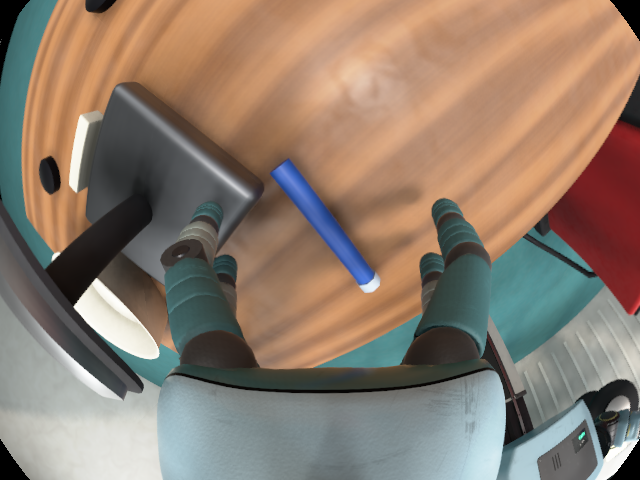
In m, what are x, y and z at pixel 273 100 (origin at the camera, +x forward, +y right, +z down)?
(0.119, -0.029, -0.086)

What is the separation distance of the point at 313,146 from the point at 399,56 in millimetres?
82

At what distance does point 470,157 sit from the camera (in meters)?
0.133

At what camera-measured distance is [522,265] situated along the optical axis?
1.251 meters

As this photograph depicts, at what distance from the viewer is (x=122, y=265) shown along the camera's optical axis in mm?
174

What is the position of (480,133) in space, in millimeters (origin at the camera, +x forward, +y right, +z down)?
(122, 115, -77)

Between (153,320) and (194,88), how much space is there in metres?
0.230

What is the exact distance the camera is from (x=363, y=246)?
178mm

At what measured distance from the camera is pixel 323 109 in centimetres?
12.3

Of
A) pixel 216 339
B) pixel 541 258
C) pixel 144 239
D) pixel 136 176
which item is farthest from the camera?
pixel 541 258

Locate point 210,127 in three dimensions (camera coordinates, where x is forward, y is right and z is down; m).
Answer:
(0.127, -0.073, -0.075)

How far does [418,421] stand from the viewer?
24mm

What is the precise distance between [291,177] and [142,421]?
565.5 cm

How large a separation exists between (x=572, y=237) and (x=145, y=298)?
1.515 metres

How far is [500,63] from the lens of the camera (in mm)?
89

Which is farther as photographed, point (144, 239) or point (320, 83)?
point (144, 239)

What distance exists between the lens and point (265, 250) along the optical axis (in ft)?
0.596

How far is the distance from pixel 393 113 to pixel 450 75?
0.168ft

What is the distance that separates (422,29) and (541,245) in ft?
4.951

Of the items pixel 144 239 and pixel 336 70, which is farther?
pixel 144 239

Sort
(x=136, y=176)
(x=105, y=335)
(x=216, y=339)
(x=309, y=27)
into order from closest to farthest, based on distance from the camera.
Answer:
(x=216, y=339) → (x=309, y=27) → (x=136, y=176) → (x=105, y=335)

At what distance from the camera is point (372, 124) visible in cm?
12.7

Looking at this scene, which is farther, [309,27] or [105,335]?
[105,335]
